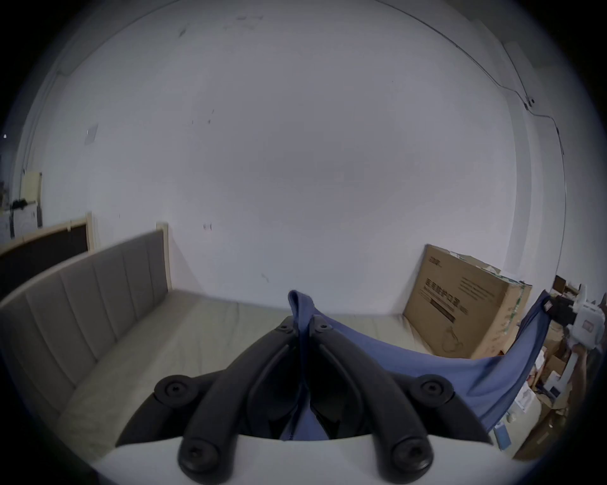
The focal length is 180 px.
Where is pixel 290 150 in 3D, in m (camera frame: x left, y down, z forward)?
(0.064, -0.441, 0.782)

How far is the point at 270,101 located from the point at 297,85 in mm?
168

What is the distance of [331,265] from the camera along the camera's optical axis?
3.056ft

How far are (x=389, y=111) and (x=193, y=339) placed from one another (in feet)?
4.80

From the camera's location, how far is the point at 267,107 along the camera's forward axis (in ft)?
2.35

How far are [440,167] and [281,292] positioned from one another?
1.22 metres

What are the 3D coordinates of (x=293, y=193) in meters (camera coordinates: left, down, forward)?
(0.049, -0.239, 0.833)

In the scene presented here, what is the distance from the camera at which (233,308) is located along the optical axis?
0.86 metres

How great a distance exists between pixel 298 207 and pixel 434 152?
903 millimetres

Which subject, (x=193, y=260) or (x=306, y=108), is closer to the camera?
(x=306, y=108)

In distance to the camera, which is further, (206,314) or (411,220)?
(411,220)

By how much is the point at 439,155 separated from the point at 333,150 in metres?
0.70

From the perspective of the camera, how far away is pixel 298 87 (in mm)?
695

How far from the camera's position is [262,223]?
2.810 ft

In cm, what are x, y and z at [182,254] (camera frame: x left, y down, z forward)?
(68.0, 6.3, 86.0)

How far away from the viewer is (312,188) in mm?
834

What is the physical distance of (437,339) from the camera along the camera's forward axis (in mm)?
699

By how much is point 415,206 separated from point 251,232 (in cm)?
91.2

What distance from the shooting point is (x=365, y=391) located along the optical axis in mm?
45

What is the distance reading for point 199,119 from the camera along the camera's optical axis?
69.5 centimetres
